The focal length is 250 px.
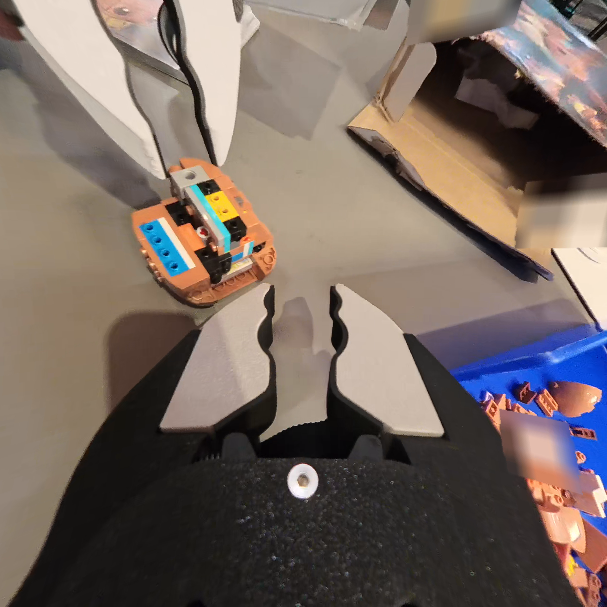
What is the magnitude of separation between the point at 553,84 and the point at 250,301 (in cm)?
35.8

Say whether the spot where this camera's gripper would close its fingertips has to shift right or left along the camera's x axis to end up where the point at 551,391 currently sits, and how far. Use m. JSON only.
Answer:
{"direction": "right", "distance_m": 0.219}

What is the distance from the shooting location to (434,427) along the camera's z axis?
6.4 centimetres

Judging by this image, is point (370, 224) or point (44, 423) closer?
point (44, 423)

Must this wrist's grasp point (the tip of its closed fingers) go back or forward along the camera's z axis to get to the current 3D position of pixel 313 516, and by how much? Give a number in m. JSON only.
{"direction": "back", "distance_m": 0.099}

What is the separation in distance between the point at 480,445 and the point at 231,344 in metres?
0.075

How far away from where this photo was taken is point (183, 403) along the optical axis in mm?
68

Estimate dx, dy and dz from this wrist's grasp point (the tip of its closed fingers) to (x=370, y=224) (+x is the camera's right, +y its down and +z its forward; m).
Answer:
(0.060, -0.062, 0.084)

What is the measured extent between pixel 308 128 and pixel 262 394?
0.846 feet

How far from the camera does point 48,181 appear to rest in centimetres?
15.9

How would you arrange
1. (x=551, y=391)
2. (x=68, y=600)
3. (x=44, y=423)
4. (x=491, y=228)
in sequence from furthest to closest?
(x=491, y=228) > (x=551, y=391) > (x=44, y=423) > (x=68, y=600)

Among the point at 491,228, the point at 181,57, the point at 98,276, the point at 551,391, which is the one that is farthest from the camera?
the point at 491,228

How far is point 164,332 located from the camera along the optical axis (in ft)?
0.498

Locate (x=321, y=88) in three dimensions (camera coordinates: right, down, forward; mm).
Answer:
(19, -225, 266)

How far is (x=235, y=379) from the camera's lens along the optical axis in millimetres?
75

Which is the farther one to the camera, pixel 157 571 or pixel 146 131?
pixel 146 131

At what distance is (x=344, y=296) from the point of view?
115 millimetres

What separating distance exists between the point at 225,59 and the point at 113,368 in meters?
0.158

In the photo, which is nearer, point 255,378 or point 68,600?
point 68,600

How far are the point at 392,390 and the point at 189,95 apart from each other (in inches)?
10.64

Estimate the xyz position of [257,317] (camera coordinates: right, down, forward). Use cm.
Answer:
(-1.8, 0.5, 10.1)

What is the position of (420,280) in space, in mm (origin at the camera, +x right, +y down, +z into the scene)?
(103, -20, 225)

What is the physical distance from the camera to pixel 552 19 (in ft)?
1.030

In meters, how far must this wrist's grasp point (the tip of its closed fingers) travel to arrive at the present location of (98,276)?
0.121

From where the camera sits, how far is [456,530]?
44 millimetres

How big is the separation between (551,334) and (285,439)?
28.2 centimetres

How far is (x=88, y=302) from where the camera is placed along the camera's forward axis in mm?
145
